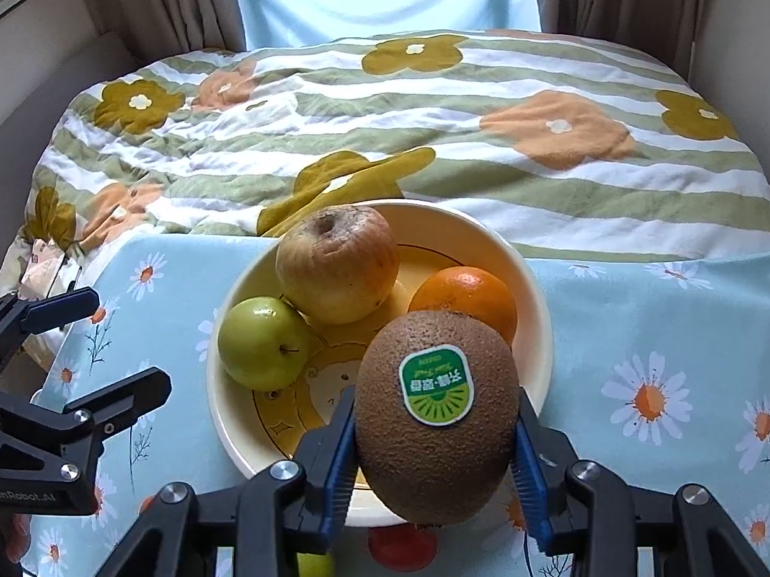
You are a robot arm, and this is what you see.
**Question:** Is the brown kiwi narrow enough to go between the gripper's fingers at their full opening of 3 in? Format: JSON
**Answer:** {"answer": true}

**Question:** quick one: in the image, would the bowl at (260, 426) go down or up to get to the large orange at (462, 289)? Format: JSON
**Answer:** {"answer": "up"}

**Question:** The large orange at (462, 289) is the destination. Which way should the bowl at (260, 426) be pushed: left or right? Format: JSON
**Answer:** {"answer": "right"}

**Question:** Quick one: is the brown kiwi closer to the lens than the bowl at (260, 426), or farther? Format: JSON
**Answer:** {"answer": "closer"}

